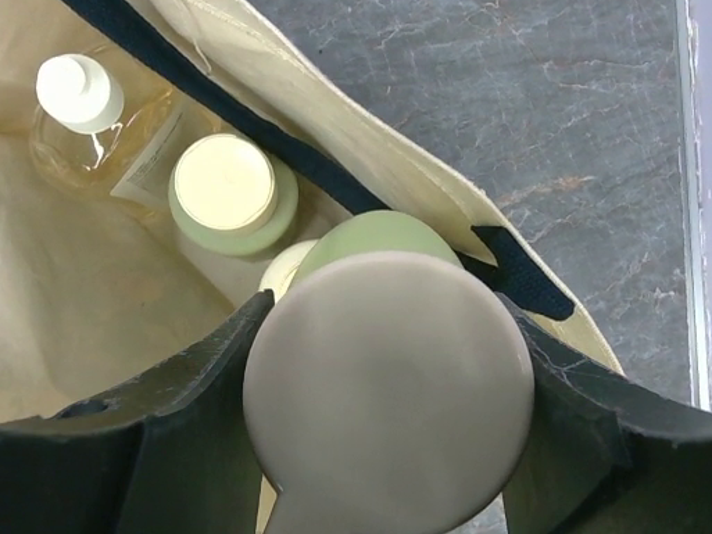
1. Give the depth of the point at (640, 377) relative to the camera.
Estimated at 0.446 m.
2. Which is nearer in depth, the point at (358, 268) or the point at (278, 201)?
The nearer one is the point at (358, 268).
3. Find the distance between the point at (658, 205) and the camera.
Looks like 0.450 m.
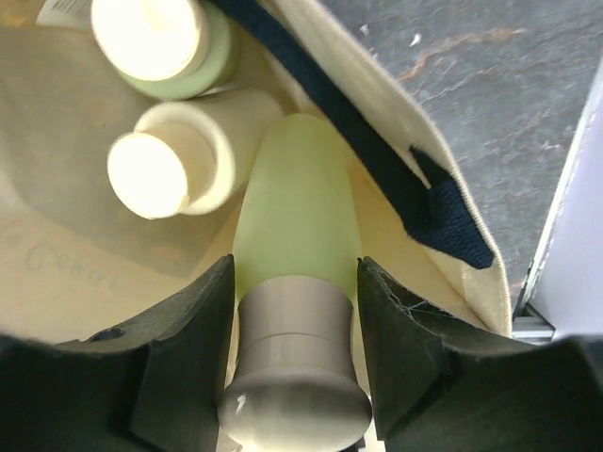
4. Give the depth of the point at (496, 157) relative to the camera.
Estimated at 0.372 m.
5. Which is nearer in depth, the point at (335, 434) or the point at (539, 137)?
The nearer one is the point at (335, 434).
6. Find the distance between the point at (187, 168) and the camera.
Looks like 0.176 m.
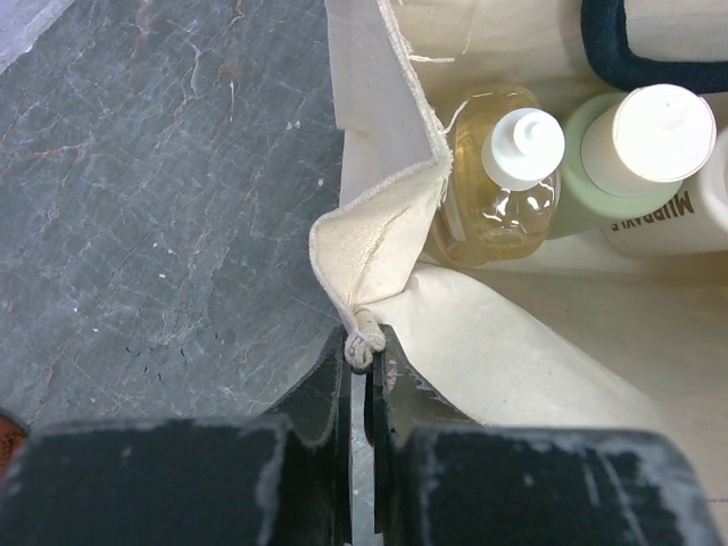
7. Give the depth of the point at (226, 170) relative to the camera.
Estimated at 0.365 m.
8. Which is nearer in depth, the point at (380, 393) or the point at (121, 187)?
The nearer one is the point at (380, 393).
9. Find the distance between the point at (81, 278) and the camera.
Looks like 0.368 m.
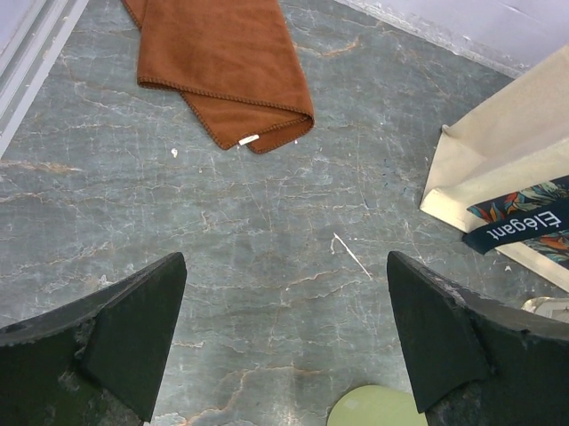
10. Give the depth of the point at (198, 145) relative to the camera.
Estimated at 0.390 m.
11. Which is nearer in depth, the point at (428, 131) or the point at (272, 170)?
The nearer one is the point at (272, 170).
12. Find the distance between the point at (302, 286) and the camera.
Looks like 0.374 m.
